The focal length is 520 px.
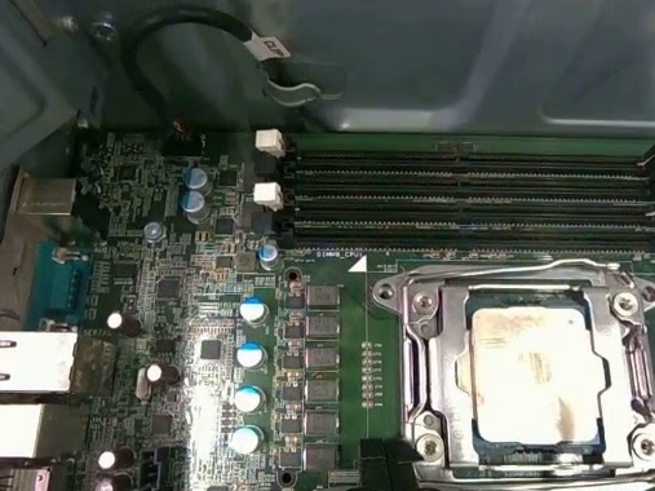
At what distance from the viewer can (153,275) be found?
0.181 metres

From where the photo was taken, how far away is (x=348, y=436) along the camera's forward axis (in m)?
0.163

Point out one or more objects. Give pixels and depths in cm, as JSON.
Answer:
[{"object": "closed cpu cover", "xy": [532, 362], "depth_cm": 16.2}]

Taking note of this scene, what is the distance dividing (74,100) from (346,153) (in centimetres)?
8.9

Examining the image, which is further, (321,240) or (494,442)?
(321,240)

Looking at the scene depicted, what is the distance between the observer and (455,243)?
0.181m

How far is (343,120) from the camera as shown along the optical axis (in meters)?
0.196

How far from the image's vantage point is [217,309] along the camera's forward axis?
177mm

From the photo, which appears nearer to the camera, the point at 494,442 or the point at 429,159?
the point at 494,442

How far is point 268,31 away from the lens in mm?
155

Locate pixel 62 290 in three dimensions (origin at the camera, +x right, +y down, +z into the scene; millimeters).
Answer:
(-87, 15, 172)

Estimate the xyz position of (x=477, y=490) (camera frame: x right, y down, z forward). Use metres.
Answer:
(0.047, 0.077, 0.154)

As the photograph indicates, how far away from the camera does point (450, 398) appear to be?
0.525 ft

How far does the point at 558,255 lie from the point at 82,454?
6.80 inches

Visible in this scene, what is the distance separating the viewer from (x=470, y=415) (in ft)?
0.519

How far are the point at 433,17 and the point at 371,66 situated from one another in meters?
0.028

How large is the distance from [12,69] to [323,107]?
0.099 metres
